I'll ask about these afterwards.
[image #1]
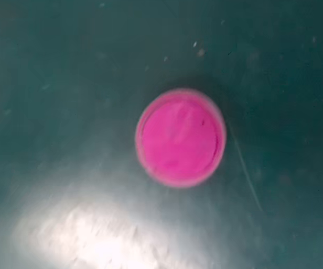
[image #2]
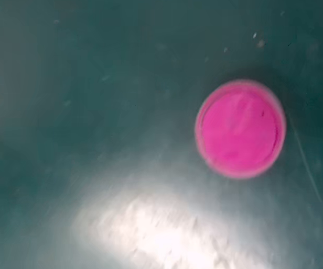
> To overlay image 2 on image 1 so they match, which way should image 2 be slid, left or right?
Left.
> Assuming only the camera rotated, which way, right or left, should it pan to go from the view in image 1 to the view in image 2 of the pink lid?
Left.
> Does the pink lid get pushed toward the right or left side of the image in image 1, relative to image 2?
Left.
